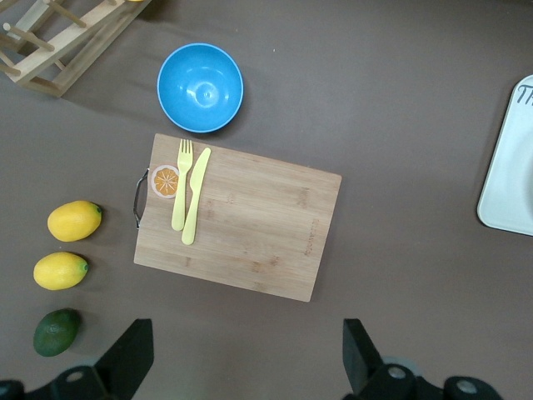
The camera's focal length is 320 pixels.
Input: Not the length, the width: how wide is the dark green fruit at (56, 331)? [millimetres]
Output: 65
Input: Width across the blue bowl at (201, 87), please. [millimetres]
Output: 132
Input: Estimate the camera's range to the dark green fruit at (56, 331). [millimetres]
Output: 558
